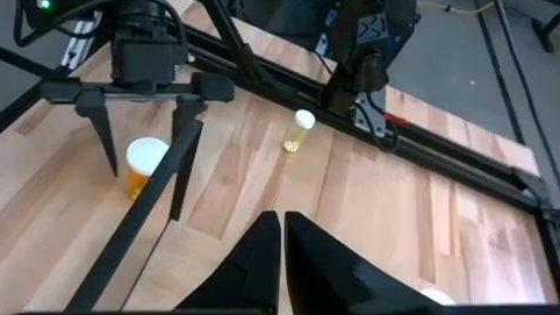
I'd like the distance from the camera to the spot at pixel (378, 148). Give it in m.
Approximately 0.606 m.
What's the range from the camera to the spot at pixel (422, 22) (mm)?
Close to 3128 mm.
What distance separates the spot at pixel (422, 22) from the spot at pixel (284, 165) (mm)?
3043 mm
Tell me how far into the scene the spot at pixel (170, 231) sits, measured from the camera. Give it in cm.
I'd say 34.5 cm.
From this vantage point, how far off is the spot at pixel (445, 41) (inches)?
About 119.4 in from the camera.
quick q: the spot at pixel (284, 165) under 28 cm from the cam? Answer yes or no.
No.
